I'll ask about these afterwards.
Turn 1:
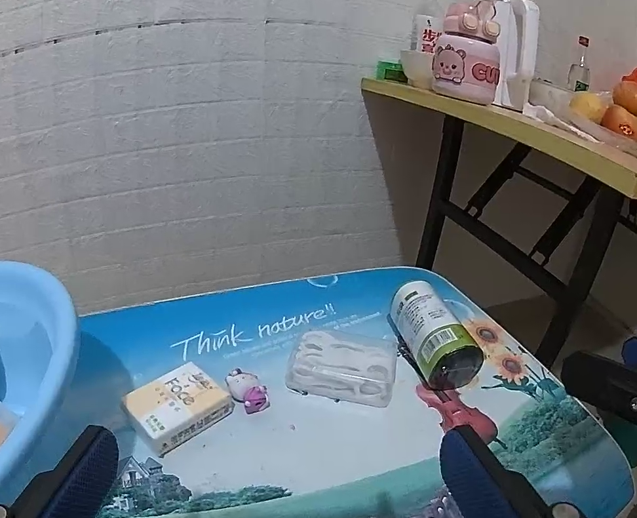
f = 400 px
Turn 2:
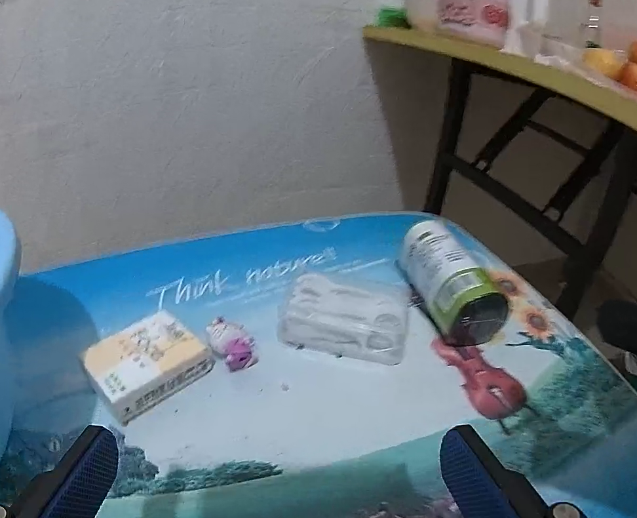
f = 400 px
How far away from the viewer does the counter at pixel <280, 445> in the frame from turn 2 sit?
18.3 cm
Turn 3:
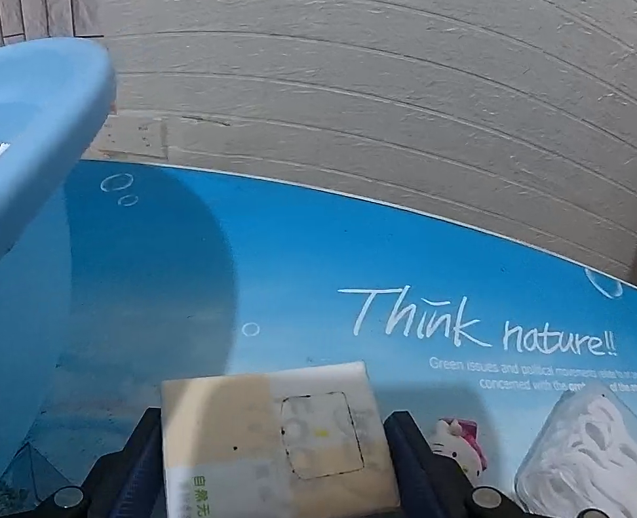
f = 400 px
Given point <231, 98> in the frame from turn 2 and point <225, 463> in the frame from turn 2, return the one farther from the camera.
point <231, 98> in the frame from turn 2
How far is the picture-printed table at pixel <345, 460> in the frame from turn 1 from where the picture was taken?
23.4 cm
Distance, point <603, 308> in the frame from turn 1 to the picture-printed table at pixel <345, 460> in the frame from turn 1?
176.1 cm
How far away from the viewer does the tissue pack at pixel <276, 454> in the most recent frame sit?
9.4 cm
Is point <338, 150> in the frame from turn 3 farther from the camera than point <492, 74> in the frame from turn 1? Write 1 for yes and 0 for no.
1
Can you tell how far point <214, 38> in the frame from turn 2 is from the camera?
61.0 cm
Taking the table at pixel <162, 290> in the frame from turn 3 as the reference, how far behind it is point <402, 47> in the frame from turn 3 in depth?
36.5 cm
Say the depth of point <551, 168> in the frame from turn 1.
73.8 cm
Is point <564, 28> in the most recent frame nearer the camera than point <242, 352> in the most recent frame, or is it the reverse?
point <242, 352> in the most recent frame
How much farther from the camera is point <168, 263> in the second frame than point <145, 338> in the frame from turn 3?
17.2 cm
